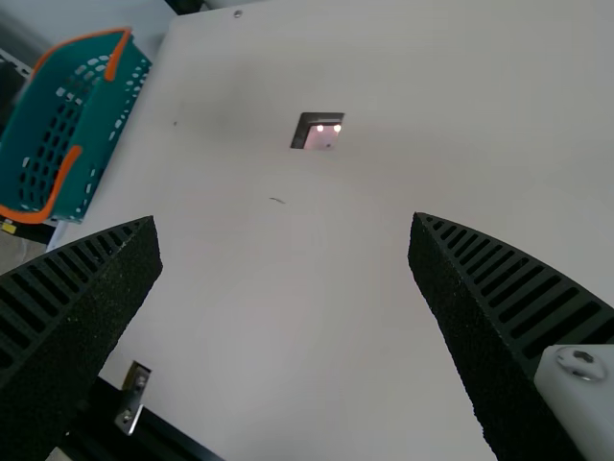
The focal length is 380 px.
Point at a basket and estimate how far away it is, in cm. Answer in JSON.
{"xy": [107, 134], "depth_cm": 64.5}
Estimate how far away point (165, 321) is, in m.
0.48
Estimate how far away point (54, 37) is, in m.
1.05
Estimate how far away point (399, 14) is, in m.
0.46
